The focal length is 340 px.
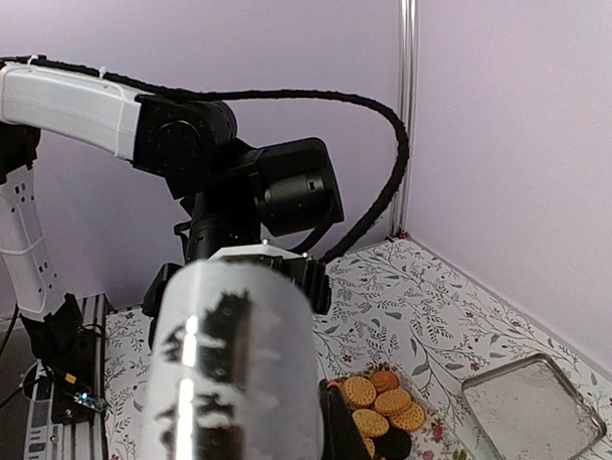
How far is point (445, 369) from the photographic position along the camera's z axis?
460 mm

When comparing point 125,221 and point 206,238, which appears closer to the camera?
point 206,238

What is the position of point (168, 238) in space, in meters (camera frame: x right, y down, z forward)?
(-0.278, 0.017, 0.655)

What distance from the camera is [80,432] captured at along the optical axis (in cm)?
34.4

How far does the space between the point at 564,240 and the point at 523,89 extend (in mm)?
271

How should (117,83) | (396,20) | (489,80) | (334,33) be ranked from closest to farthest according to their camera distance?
(117,83) < (489,80) < (334,33) < (396,20)

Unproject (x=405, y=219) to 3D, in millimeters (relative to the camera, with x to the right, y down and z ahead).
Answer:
(259, -26, 866)

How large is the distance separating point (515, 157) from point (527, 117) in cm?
7.9

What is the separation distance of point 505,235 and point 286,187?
1.726 ft

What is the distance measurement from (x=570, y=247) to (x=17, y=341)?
3.330ft

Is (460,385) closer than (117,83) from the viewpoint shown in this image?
No

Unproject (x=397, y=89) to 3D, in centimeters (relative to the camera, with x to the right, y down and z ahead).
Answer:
(21.5, -33.0, 74.0)

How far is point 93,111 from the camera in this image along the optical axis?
22.2 cm

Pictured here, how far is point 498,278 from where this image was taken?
2.017 ft

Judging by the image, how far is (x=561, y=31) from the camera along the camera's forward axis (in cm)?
37.9

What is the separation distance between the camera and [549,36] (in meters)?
0.402

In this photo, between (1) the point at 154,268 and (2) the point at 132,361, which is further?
(1) the point at 154,268

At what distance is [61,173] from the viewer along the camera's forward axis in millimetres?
513

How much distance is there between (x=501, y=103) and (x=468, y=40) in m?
0.148

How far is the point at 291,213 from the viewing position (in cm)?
25.1

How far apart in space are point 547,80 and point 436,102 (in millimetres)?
274

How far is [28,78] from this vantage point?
0.686 ft

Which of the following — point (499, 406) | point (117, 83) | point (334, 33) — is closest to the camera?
point (117, 83)
